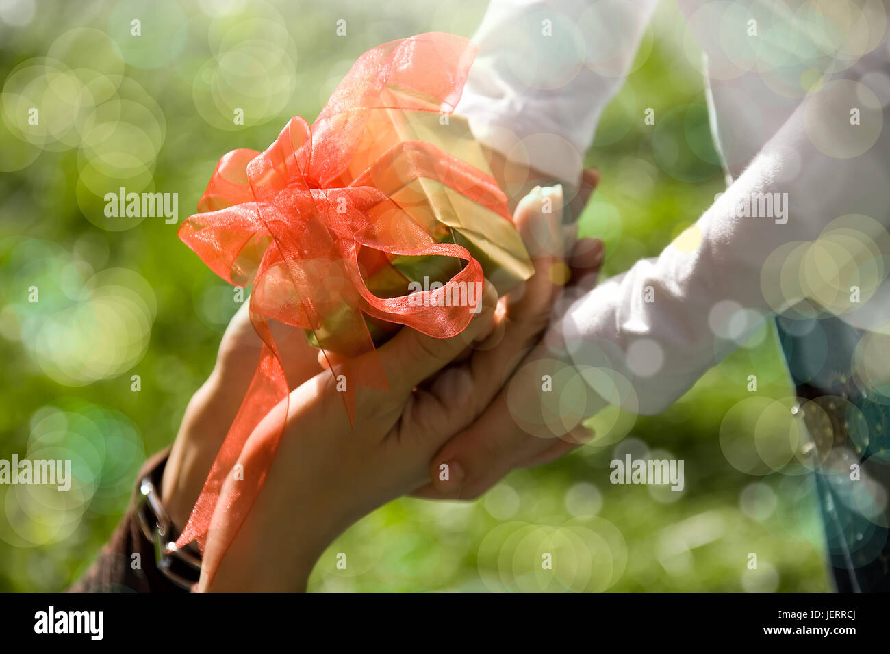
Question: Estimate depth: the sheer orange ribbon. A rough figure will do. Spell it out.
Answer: forty-three centimetres

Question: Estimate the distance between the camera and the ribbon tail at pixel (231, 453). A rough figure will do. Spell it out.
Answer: forty-six centimetres

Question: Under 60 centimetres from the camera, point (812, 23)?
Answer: yes

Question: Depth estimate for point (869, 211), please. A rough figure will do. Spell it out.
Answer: forty-two centimetres

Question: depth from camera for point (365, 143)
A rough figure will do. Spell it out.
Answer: forty-five centimetres

